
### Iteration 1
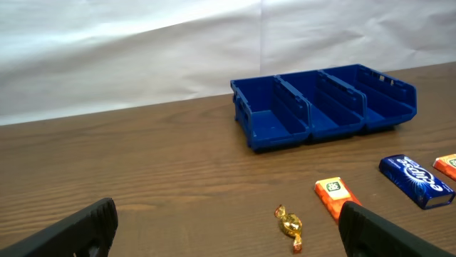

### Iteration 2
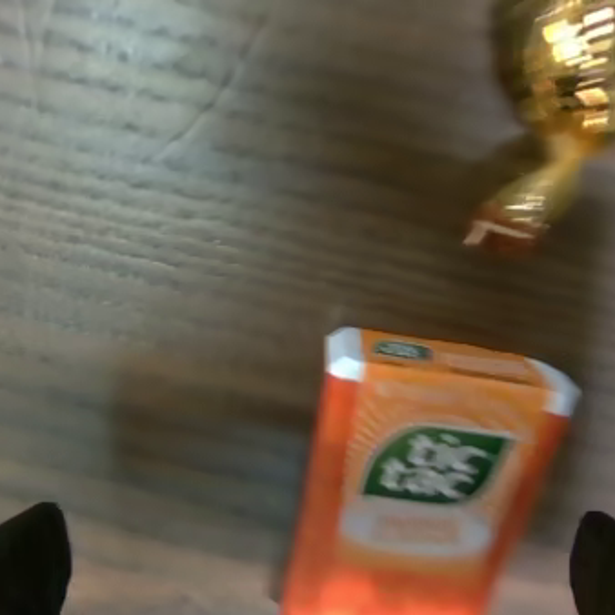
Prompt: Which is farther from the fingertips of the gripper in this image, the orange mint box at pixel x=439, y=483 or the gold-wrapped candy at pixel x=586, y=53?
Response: gold-wrapped candy

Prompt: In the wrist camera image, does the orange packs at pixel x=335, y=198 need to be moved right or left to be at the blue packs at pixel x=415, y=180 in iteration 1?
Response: right

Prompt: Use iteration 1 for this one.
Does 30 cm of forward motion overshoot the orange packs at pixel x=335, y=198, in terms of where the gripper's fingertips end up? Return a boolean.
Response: true

